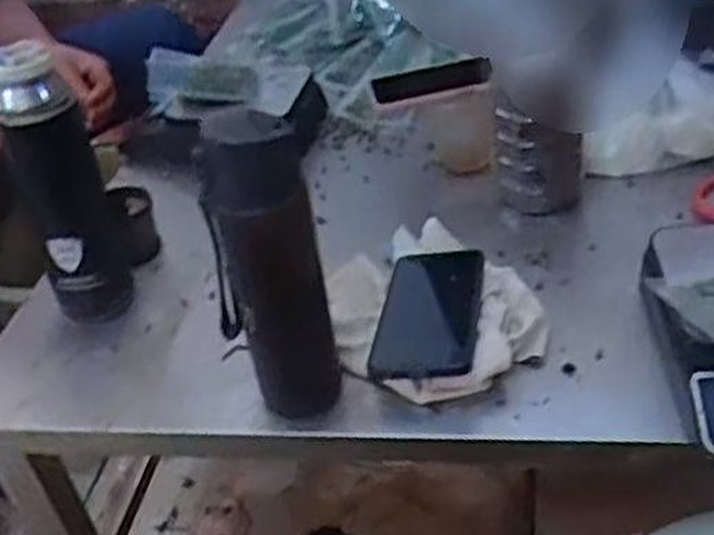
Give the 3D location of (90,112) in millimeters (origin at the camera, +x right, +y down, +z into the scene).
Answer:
(-327, -191, 1077)

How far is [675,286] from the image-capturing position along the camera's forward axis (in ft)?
2.02

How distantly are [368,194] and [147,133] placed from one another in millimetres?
303

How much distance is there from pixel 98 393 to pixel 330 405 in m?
0.18

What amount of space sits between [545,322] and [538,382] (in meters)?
0.06

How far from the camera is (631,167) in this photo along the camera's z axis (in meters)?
0.90

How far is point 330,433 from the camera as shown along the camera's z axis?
24.58 inches

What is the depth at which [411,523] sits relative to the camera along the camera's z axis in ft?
3.50

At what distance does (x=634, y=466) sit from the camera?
0.61 meters

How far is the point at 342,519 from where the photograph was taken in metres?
1.09

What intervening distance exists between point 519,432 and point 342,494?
512 mm

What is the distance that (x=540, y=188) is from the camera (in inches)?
31.51

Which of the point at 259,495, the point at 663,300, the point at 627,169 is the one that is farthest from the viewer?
the point at 259,495

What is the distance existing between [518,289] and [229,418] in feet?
0.83

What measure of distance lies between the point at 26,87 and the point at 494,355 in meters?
0.40

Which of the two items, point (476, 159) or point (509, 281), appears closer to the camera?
point (509, 281)

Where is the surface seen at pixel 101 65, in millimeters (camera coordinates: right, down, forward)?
(-308, -244, 1056)

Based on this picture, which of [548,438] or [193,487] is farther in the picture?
[193,487]

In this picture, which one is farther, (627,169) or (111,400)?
(627,169)

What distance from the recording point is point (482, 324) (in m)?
0.65

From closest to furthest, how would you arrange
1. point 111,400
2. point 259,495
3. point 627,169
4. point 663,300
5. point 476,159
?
point 663,300
point 111,400
point 476,159
point 627,169
point 259,495

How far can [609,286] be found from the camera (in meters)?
0.72

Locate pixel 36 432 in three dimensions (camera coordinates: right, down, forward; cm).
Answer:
(-24.0, 12.3, 65.7)
